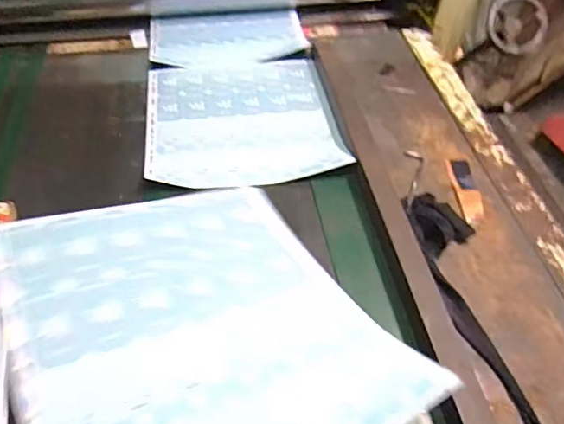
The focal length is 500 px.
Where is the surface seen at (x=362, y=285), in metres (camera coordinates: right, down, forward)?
(0.112, 0.108, 0.733)

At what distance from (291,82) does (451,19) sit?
1.384 feet

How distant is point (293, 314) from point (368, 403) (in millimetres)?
133

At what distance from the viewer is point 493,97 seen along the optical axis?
8.303ft

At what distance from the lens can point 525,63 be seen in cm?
244.9

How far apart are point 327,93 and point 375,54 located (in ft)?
0.676

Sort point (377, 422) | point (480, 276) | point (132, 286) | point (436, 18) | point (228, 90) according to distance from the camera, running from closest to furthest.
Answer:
point (377, 422), point (132, 286), point (480, 276), point (228, 90), point (436, 18)

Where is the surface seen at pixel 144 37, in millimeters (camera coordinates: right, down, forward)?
(-336, -415, 1216)

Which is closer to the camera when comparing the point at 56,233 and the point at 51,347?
the point at 51,347

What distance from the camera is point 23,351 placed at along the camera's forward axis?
0.451 metres

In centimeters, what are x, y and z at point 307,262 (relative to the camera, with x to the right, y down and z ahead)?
(2.8, 6.3, 60.8)

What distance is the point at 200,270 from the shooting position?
0.582 meters

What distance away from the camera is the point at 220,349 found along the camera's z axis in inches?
19.85

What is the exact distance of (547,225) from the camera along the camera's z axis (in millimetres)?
844

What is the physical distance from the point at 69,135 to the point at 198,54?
380 mm

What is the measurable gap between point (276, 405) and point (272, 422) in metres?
0.020

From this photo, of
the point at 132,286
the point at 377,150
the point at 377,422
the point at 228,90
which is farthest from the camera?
the point at 228,90

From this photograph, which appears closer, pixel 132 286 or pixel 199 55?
pixel 132 286

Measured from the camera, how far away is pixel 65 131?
94.0 cm

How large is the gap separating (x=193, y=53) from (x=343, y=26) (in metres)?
0.381

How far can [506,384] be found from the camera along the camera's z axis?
0.628 m

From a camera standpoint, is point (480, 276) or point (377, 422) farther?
point (480, 276)

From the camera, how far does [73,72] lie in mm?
1069
